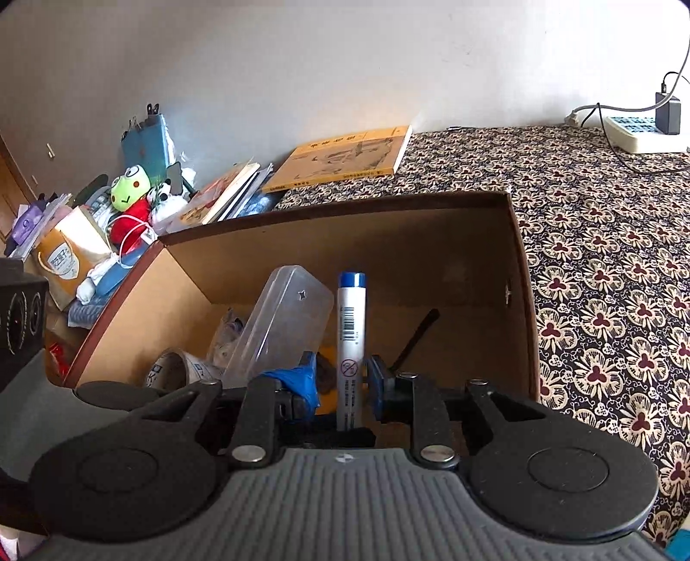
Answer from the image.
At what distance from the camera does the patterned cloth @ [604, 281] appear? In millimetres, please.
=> around 218 millimetres
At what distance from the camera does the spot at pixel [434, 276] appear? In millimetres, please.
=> around 233 millimetres
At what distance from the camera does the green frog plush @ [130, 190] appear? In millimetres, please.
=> around 659 millimetres
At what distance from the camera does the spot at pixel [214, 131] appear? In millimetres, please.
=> around 691 millimetres
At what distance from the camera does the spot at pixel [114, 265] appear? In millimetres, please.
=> around 586 millimetres
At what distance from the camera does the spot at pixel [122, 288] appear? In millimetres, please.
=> around 251 millimetres
